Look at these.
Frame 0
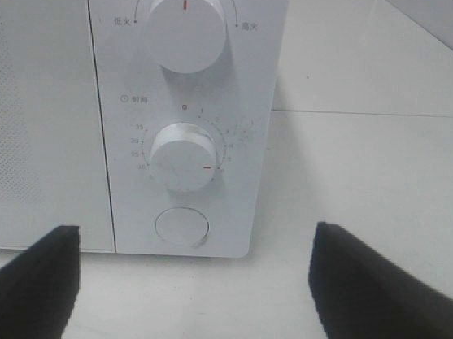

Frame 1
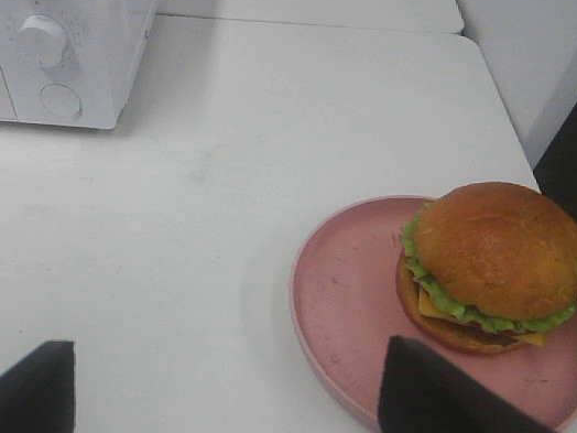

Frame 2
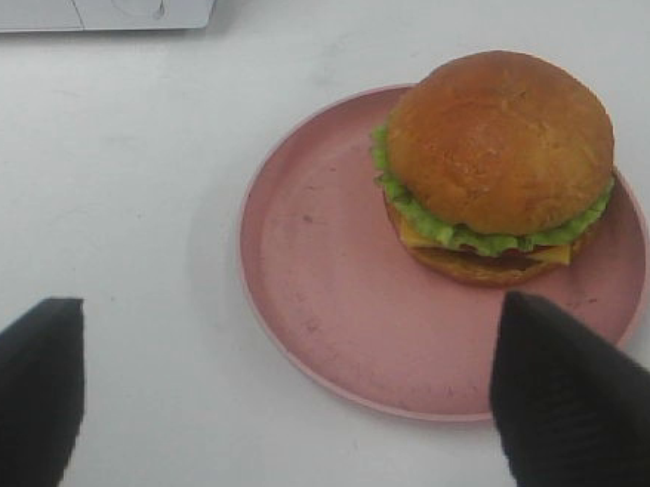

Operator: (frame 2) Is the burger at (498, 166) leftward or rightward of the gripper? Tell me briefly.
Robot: Right, no doubt.
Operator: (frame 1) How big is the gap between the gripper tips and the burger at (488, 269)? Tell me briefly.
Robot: Looks like 267 mm.
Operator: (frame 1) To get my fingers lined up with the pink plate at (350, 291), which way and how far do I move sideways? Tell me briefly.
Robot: Approximately 97 mm right.
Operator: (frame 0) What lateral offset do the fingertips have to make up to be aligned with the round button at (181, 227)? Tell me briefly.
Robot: Roughly 7 mm left.
